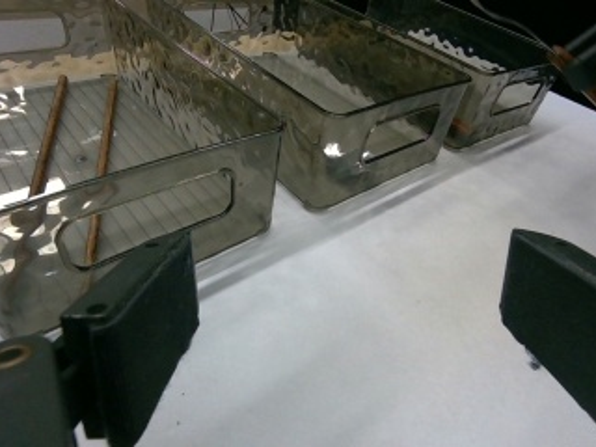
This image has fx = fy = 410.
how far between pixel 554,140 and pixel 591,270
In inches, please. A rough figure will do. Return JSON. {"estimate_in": 17}
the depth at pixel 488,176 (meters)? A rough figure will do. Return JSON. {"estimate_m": 0.35}
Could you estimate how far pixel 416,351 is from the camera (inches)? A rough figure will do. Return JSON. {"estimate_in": 8}
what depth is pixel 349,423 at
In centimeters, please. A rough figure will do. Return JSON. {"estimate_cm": 18}
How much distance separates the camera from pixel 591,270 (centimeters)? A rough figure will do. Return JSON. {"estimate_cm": 7}
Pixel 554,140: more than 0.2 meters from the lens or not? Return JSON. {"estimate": true}
